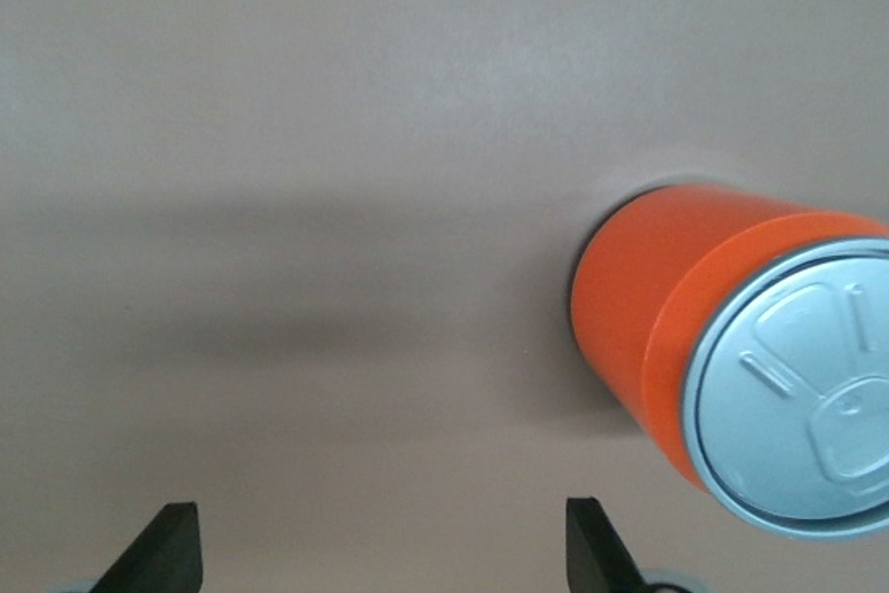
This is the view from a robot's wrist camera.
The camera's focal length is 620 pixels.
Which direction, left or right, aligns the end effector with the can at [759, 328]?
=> Right.
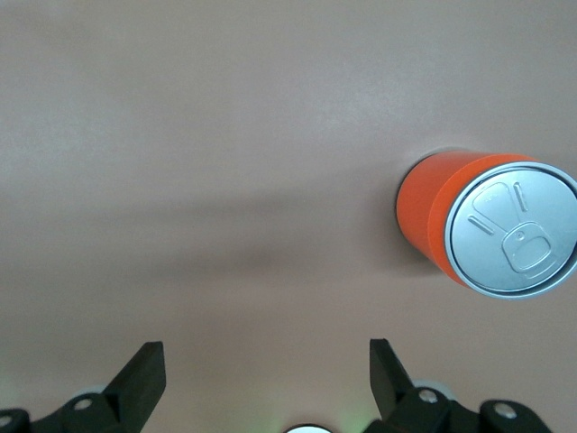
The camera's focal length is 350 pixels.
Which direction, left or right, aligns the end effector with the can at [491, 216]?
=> Right.
